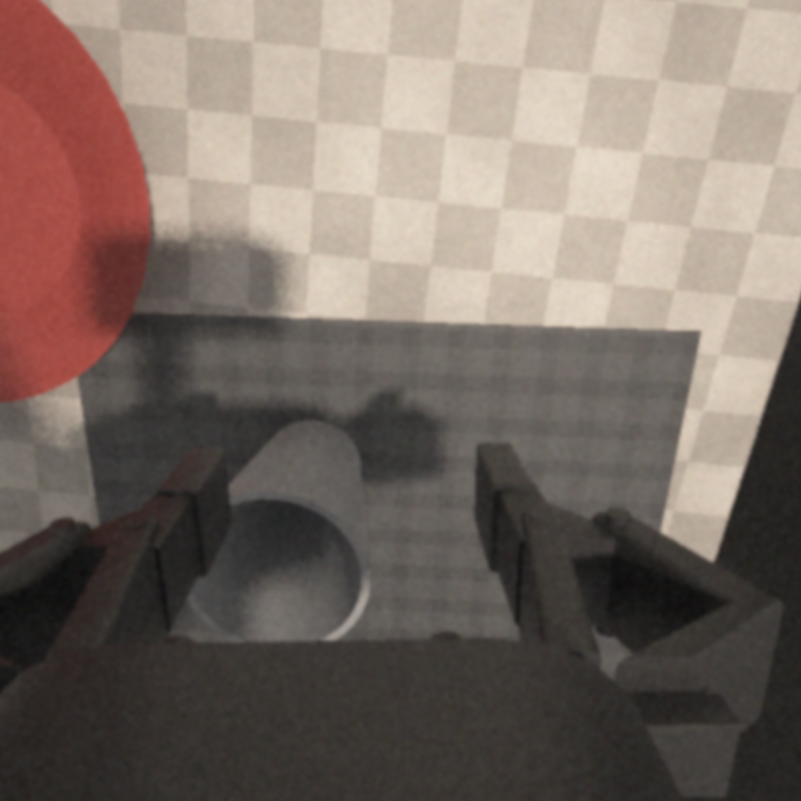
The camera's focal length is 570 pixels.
Q1. pointing line of jaws within 4.5 cm of the cup
A1. Nope

Q2. In the wrist-mounted camera's picture, how far above or below the tool's aim does the point at <195, 219> appear? A rough figure will do. Reply in plain English.
A2. A correction of 7 cm up.

Q3. Which direction and how far sideways to align the fingertips with the point at <195, 219>? A rough figure will do. Reply in plain English.
A3. 8 cm left.

Q4. How far into the scene is the cup, counting from the camera? A rough figure will do. Reply in plain English.
A4. About 27 cm.

Q5. What's the fingertip-to-target distance if the target is the point at <649, 459>? A rough figure will do. Reply in plain English.
A5. Estimated at 19 cm.

Q6. How far forward of the tool tip is the point at <195, 219>, along the tool axis? A rough figure will do. Reply in plain English.
A6. Around 13 cm to go.

